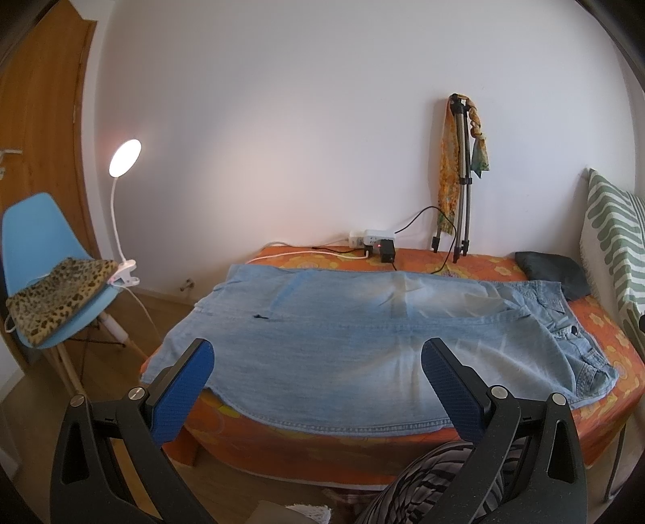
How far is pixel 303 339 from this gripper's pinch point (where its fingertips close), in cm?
31.3

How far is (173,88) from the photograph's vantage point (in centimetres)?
68.8

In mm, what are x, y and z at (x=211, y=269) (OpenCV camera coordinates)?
(-484, 19, 1041)

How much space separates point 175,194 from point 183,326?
70.2cm

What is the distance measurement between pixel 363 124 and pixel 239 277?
1.882ft

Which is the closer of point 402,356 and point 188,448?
point 402,356

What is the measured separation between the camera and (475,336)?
0.372 metres

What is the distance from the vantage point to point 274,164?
772 millimetres

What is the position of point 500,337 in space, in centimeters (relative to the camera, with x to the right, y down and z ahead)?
(33.5, 13.3, 35.4)

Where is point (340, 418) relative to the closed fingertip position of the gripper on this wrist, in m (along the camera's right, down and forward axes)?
(0.028, 0.161, 0.143)

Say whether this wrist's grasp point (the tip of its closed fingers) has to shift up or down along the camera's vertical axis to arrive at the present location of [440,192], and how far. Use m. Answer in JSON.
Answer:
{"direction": "up", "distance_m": 0.257}

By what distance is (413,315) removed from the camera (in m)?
0.458

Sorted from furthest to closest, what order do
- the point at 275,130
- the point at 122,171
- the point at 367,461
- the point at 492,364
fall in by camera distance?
1. the point at 275,130
2. the point at 122,171
3. the point at 492,364
4. the point at 367,461

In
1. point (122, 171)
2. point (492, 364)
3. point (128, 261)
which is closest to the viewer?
point (492, 364)

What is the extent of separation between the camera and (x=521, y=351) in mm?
314

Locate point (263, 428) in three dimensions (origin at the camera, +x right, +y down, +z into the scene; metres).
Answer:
(-0.075, 0.220, 0.278)

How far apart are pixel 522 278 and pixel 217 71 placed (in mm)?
1248

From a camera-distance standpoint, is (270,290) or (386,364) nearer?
(386,364)

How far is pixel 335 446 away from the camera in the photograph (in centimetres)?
25.7

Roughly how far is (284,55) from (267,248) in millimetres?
695

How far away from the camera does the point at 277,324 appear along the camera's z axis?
468 mm

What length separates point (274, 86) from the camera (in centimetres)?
64.3

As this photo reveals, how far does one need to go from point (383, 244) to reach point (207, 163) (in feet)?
2.314

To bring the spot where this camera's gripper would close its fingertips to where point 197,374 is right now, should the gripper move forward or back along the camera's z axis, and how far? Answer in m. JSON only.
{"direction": "back", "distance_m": 0.041}

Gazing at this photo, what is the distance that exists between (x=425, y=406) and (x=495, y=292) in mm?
376

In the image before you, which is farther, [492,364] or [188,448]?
[188,448]

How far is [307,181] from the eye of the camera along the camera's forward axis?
0.775 meters
